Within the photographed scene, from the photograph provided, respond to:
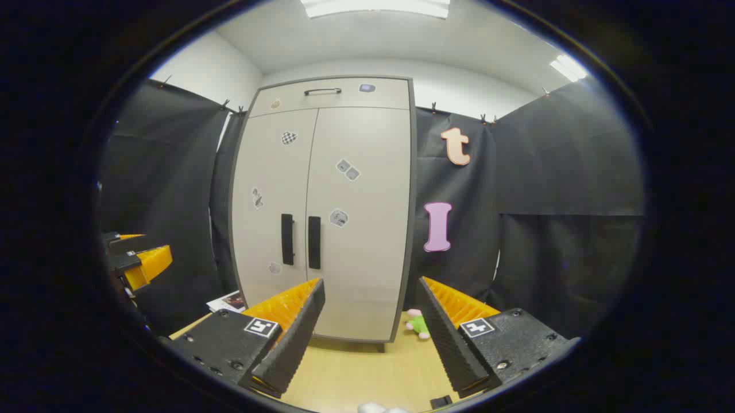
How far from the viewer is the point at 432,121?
1035 mm

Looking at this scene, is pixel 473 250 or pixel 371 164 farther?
pixel 473 250

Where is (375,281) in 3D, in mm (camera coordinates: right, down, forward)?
(17, 209, 449)

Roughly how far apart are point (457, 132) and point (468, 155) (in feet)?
0.63

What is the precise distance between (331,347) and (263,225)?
62.1cm

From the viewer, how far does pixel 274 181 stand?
0.44 metres

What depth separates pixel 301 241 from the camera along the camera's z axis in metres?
0.45

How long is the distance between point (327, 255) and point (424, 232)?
27.66 inches

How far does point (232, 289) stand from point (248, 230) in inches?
39.21

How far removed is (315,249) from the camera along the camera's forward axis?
0.42 m

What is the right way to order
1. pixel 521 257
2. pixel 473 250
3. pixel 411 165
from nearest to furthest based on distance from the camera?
pixel 411 165 < pixel 521 257 < pixel 473 250

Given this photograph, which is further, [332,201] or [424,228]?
[424,228]

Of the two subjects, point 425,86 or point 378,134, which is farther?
point 425,86

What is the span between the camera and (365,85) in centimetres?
44.3

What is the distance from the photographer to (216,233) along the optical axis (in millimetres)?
904

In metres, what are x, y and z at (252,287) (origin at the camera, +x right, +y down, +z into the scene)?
(-0.372, 0.276, 0.454)

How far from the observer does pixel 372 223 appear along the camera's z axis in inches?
17.26

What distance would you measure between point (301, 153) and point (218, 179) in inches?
36.89

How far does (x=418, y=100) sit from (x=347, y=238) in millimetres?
1219

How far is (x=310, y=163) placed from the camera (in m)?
0.44

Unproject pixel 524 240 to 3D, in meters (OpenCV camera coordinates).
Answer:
(0.893, 0.190, 0.761)

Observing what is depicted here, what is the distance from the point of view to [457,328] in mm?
70

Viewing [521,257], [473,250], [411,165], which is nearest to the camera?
[411,165]
